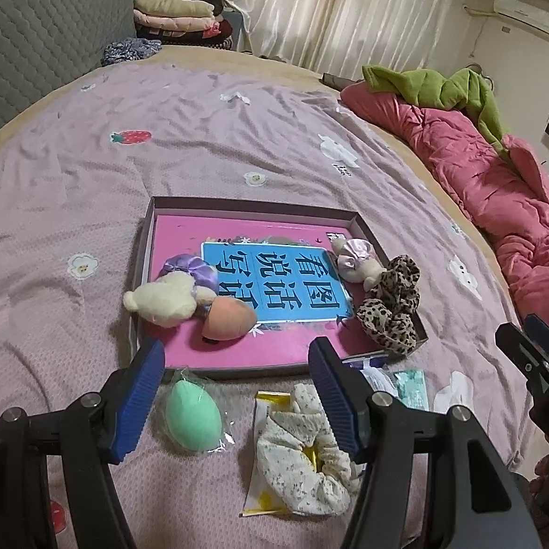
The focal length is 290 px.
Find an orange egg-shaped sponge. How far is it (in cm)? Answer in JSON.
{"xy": [230, 319], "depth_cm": 24.1}
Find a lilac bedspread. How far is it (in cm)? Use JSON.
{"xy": [13, 315], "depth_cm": 22.6}
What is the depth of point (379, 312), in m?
0.266
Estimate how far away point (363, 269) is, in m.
0.322
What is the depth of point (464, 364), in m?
0.291
